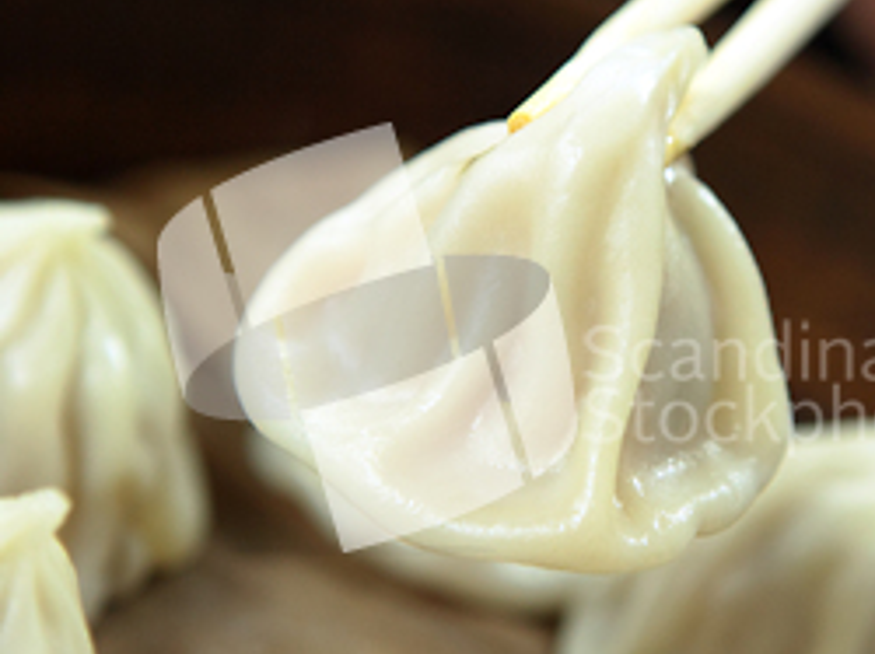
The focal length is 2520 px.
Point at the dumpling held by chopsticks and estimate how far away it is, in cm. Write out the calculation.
Pixel: (533, 340)
Opposite edges: (274, 438), (750, 257)
Span in the image = √((750 - 274)² + (438 - 257)²) = 509 px
Actual span ≈ 4.6 cm
Depth = focal length · actual span / span in the image = 2520 · 4.6 / 509 = 22.8 cm
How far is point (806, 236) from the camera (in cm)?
35.8
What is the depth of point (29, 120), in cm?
34.6
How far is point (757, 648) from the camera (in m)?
0.311
